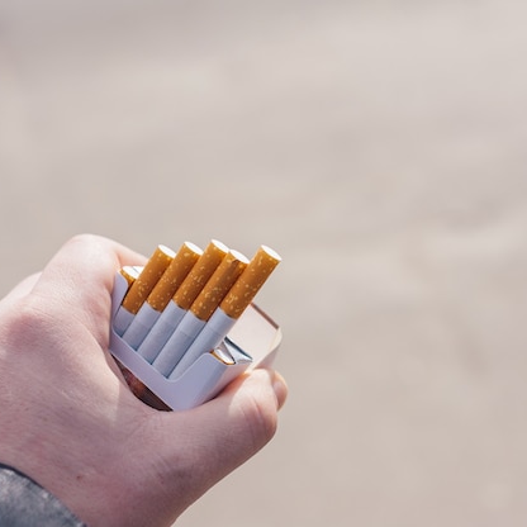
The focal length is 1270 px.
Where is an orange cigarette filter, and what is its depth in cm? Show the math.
Pixel: (219, 284)
Endpoints: (196, 316), (241, 253)
Size in pixels = √((241 − 196)² + (316 − 253)²) = 77 px
True size ≈ 2.8 cm
Distance = focal length × true size ÷ size in pixels = 1270 × 2.8 ÷ 77 = 46.2 cm
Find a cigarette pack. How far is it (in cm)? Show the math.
Pixel: (205, 369)
Endpoints: (124, 374), (279, 345)
Size in pixels = √((279 − 124)² + (374 − 345)²) = 158 px
True size ≈ 6.0 cm
Distance = focal length × true size ÷ size in pixels = 1270 × 6.0 ÷ 158 = 48.2 cm
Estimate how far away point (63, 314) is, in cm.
46.6
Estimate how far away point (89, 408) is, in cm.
45.1
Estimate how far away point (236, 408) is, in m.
0.466
